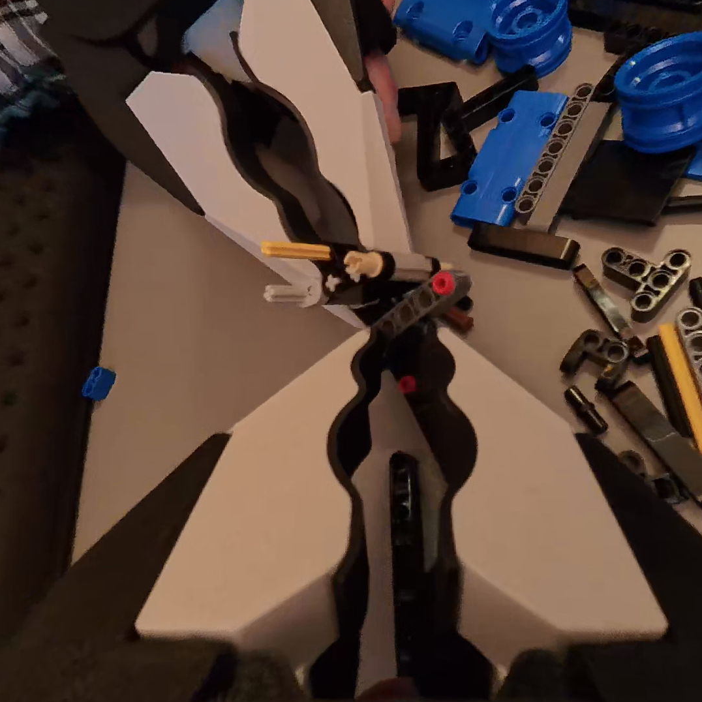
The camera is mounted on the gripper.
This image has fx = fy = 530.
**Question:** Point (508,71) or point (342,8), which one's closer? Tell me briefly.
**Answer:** Point (342,8), it seems.

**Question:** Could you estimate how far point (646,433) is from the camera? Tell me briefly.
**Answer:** Estimated at 13.5 centimeters.

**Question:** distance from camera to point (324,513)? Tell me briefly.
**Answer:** 7.8 centimeters or so.

